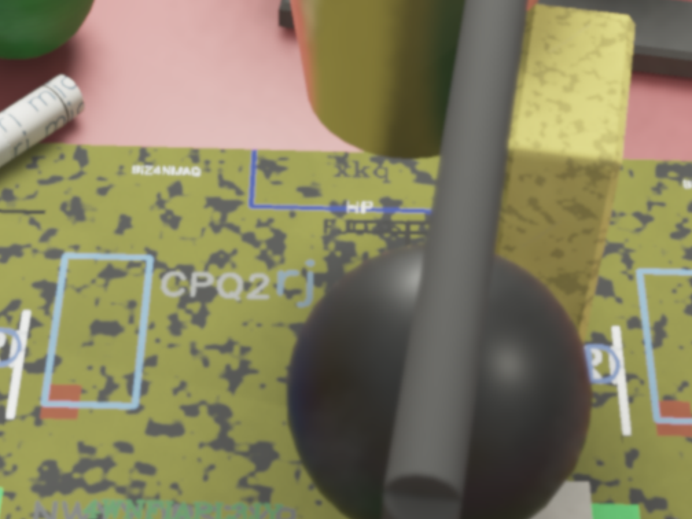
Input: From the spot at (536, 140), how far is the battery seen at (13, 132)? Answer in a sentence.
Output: I get 0.218 m.
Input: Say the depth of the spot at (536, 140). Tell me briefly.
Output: Depth: 0.444 m.
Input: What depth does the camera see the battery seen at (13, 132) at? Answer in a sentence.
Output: Its depth is about 0.597 m.
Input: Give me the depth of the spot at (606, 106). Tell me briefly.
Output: 0.453 m from the camera.
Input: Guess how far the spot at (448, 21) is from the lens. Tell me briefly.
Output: 0.474 m.
